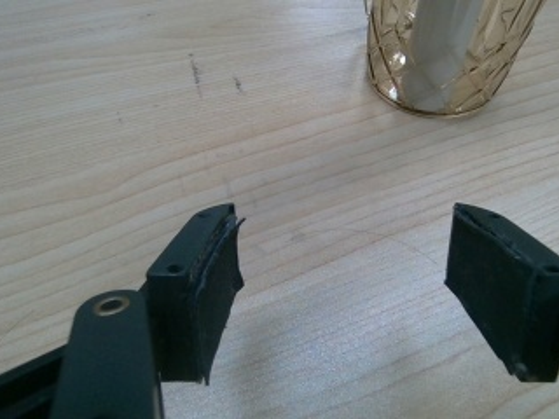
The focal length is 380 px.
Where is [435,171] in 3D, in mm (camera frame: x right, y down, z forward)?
(70, -17, 166)

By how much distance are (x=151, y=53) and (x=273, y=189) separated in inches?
5.09

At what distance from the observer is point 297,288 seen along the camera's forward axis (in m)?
0.140

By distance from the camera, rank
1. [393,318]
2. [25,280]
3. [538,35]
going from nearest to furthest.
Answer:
[393,318]
[25,280]
[538,35]

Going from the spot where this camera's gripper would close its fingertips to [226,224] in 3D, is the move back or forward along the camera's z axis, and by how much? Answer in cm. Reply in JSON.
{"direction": "back", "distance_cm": 2.0}

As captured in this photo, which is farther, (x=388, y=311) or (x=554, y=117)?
(x=554, y=117)

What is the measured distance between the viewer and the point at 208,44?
0.233 meters

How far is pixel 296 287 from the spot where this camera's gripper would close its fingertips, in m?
0.037

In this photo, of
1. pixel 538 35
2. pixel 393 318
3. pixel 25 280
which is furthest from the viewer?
pixel 538 35

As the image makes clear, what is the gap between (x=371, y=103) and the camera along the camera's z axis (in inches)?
7.64

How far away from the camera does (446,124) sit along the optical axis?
0.182 m

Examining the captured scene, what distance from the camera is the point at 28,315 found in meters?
0.143

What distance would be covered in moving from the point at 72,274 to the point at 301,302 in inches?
3.51

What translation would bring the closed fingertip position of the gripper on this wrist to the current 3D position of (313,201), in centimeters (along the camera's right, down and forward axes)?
(-0.2, -1.1, 4.9)

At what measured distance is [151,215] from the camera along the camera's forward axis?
6.46 inches

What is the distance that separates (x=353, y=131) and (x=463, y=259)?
10.6 centimetres

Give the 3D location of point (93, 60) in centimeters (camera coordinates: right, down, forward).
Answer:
(-10.9, -8.8, 23.0)

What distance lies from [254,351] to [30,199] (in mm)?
122

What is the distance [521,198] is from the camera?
0.155 metres

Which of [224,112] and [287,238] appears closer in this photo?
[287,238]

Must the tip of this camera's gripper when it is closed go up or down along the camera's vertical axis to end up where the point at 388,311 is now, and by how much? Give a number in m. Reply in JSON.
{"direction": "down", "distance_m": 0.029}

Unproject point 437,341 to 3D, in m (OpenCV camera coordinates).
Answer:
(0.054, 0.045, 0.125)

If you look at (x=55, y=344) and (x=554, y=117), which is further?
(x=554, y=117)

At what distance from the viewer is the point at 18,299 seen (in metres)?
0.147

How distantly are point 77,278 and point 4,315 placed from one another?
0.087 ft

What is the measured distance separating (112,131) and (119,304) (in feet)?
0.488

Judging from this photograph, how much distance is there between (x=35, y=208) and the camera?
0.170m
